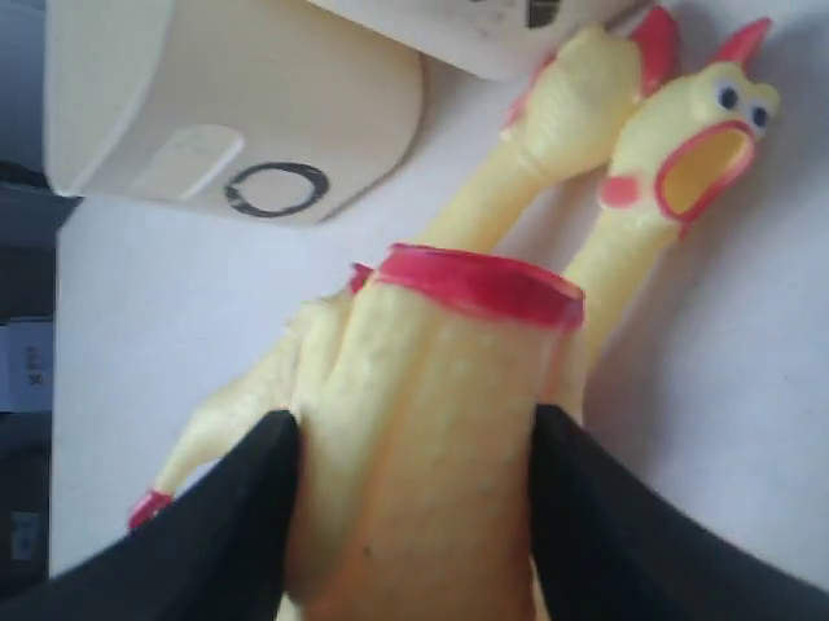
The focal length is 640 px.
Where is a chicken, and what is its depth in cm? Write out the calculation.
Position in the image: (560, 135)
Opposite edges: (514, 106), (597, 166)
Size in pixels = √((597 - 514)² + (166 - 106)²) = 102 px
True size ≈ 4.2 cm
Distance from the camera = focal length · true size / size in pixels = 640 · 4.2 / 102 = 26.4 cm
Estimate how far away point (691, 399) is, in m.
0.232
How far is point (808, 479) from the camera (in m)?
0.203
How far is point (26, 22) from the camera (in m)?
0.779
